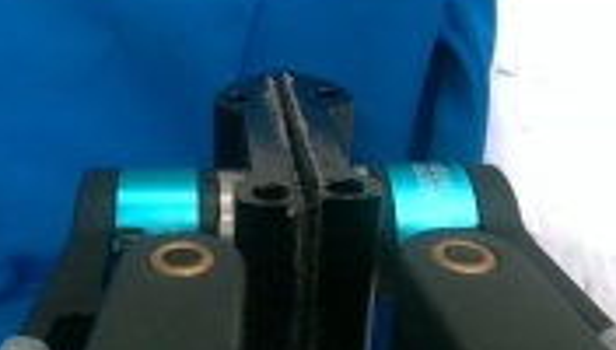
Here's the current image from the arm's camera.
Along the viewing direction, how far away is point column 40, row 145?
It's roughly 130 mm from the lens.

does point column 274, row 152 sit closer to the lens than point column 372, row 12 does
yep

please estimate depth for point column 537, row 162
About 126 mm from the camera.

what depth is point column 337, row 211 at
About 83 mm from the camera.

